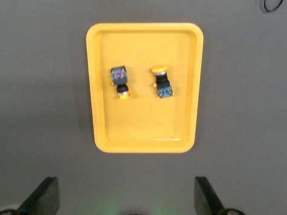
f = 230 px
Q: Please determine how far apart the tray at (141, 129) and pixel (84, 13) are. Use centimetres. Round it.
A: 33
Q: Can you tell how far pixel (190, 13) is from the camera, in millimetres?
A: 525
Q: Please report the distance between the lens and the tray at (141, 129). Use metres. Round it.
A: 0.63
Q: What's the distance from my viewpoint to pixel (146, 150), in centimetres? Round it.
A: 63
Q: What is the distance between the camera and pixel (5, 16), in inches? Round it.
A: 21
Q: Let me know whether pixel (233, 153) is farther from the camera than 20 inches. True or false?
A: True.
